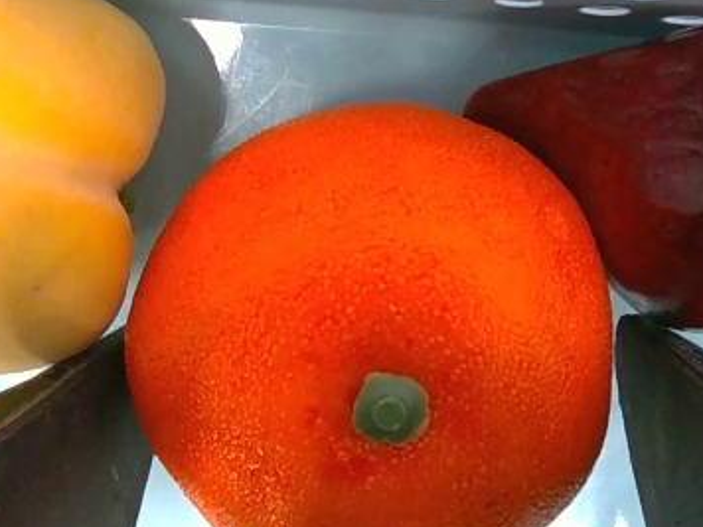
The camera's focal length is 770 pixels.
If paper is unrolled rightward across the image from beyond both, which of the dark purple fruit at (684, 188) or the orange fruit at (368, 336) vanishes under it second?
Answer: the dark purple fruit
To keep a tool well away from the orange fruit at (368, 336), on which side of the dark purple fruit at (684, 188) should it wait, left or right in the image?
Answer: right
